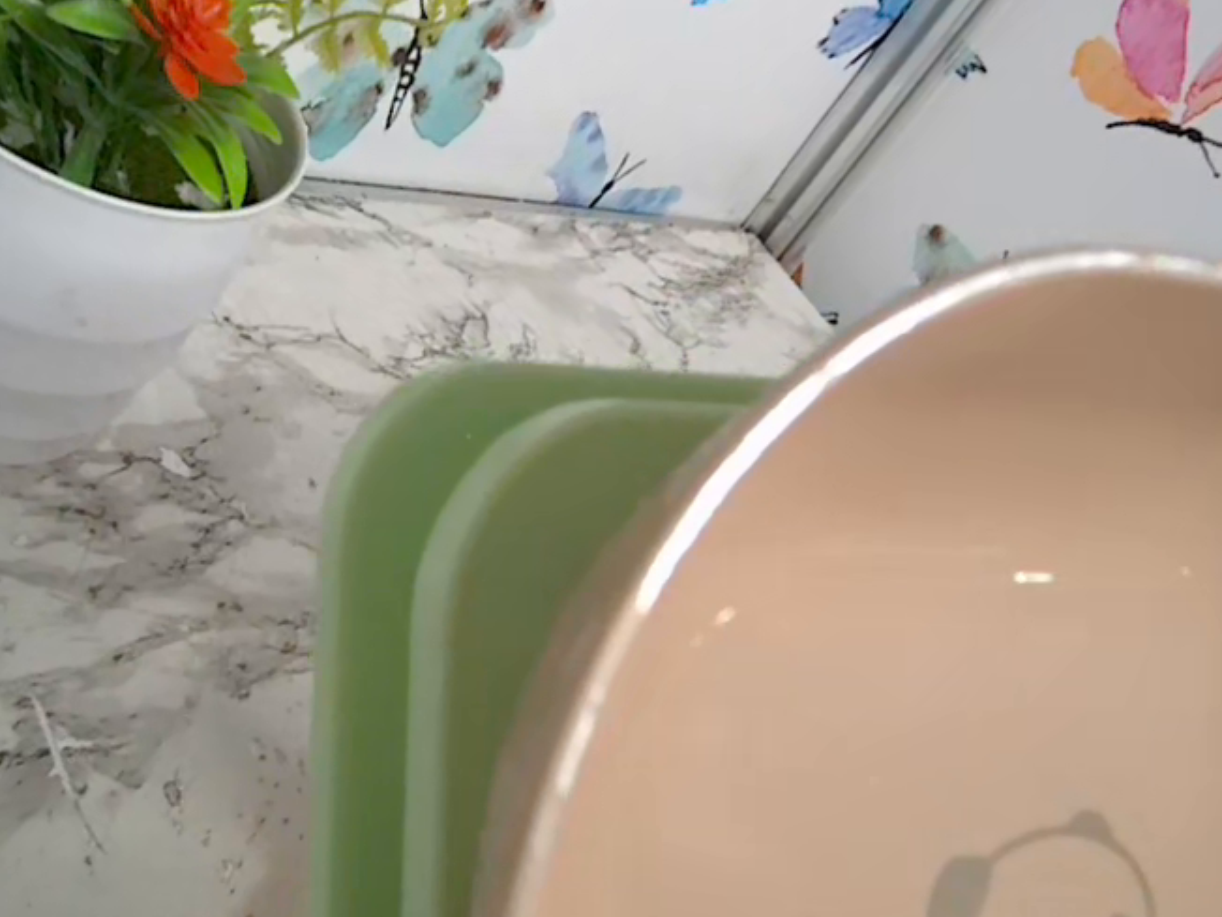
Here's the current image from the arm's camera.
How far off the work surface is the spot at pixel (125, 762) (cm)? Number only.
0.0
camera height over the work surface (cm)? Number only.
29.6
